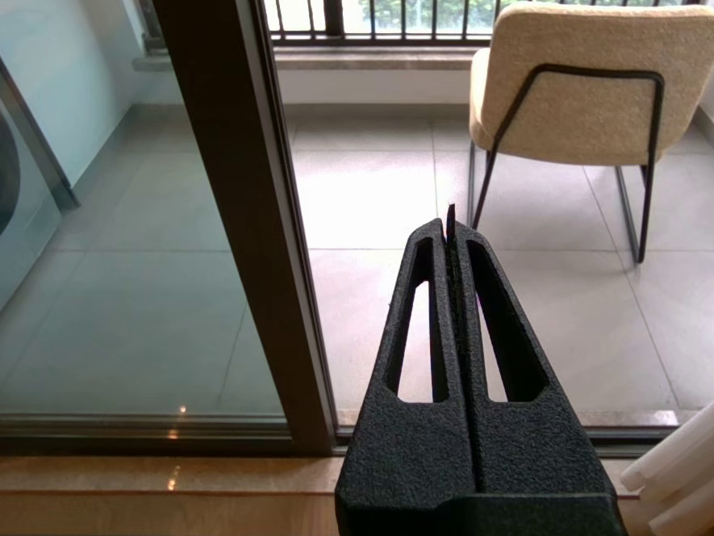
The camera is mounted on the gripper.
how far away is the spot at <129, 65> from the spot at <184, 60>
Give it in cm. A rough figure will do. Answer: 7 cm.
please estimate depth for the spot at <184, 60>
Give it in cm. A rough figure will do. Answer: 49 cm.
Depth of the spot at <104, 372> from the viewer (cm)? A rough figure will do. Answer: 99 cm.
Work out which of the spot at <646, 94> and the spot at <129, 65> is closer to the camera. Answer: The spot at <129, 65>.
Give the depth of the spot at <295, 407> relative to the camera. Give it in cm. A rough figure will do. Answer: 96 cm.
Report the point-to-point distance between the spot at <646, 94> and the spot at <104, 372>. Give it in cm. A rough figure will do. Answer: 130 cm.
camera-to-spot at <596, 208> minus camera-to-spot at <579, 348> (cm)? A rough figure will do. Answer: 42 cm.
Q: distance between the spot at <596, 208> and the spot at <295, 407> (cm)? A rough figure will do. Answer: 134 cm.
